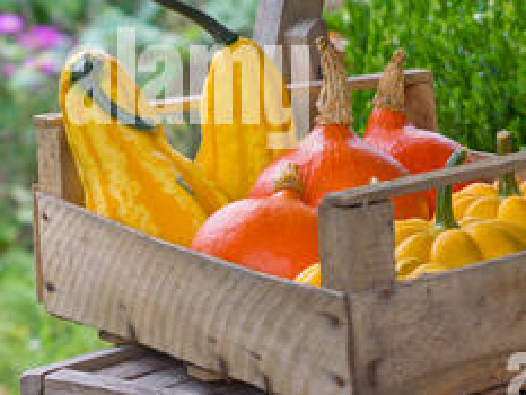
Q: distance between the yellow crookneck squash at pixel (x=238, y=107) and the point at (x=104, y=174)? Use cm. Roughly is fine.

14 centimetres

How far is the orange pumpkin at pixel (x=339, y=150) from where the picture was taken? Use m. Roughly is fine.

1.75 metres

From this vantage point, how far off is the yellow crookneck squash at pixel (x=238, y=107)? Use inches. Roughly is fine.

73 inches

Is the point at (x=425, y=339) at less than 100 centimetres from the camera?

no

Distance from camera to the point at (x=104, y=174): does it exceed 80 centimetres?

yes

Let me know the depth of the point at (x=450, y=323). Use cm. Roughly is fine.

159 centimetres

